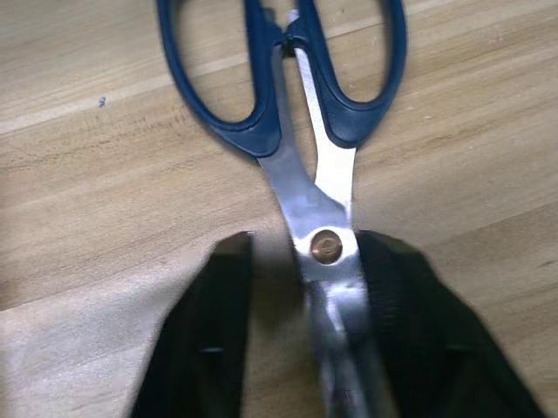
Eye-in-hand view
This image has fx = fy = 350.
Input: Quick one: depth of pixel (x=316, y=158)?
1: 4.4 inches
2: 2.9 inches
3: 1.2 inches
4: 1.9 inches
Output: 1: 4.4 inches
Input: Say how far pixel (x=204, y=128) is from pixel (x=363, y=75).
1: 2.3 inches
2: 1.4 inches
Output: 1: 2.3 inches
Input: Tell me the distance between pixel (x=261, y=204) and pixel (x=23, y=209).
1: 0.9 inches
2: 1.7 inches
3: 3.1 inches
Output: 3: 3.1 inches
Input: How far is it from pixel (x=316, y=158) over to pixel (x=123, y=165)?
1: 5.2 inches
2: 2.5 inches
Output: 2: 2.5 inches
Input: Tell me how far into the scene pixel (x=363, y=75) sits, measured from the camera.
1: 18.2 inches
2: 2.4 inches
3: 4.7 inches
4: 9.2 inches
Output: 3: 4.7 inches
Input: depth of pixel (x=204, y=128)
1: 2.2 inches
2: 3.2 inches
3: 4.6 inches
Output: 3: 4.6 inches
Input: Depth estimate for pixel (x=123, y=165), please.
1: 2.6 inches
2: 0.8 inches
3: 4.5 inches
4: 1.5 inches
Output: 3: 4.5 inches
